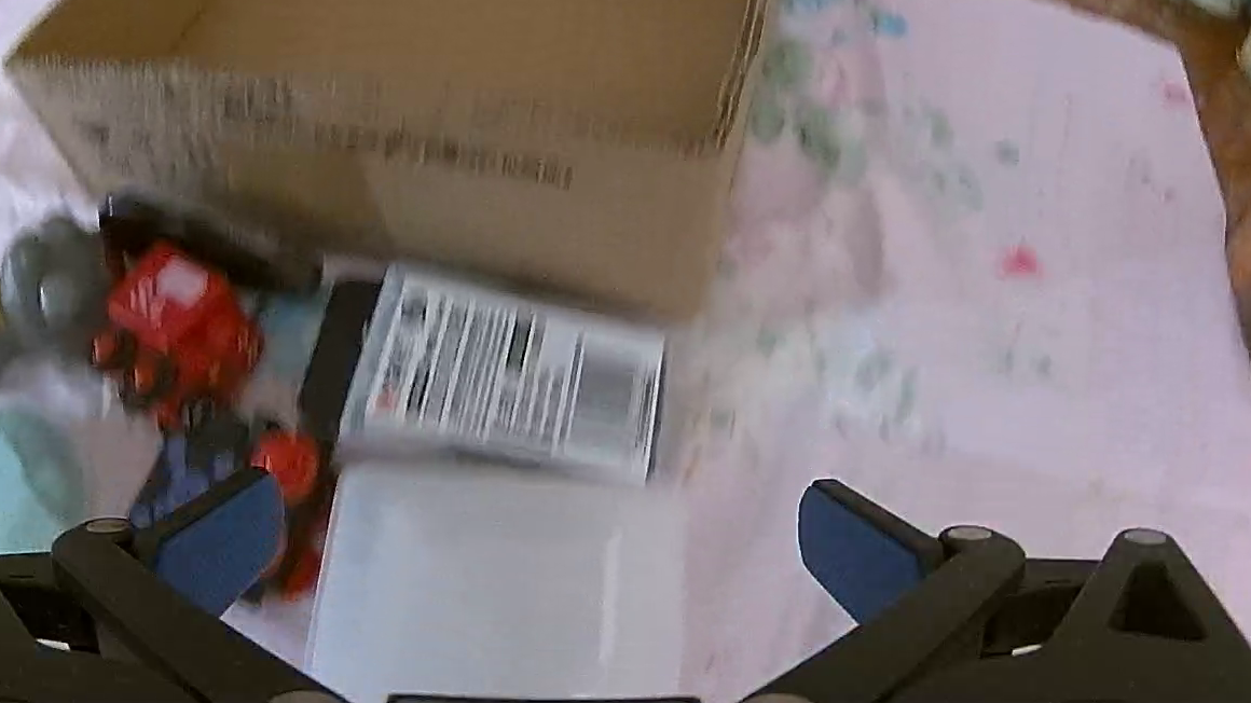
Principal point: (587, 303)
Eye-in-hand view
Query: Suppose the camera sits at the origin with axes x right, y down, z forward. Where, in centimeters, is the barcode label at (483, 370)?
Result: (-1.7, 2.0, 21.7)
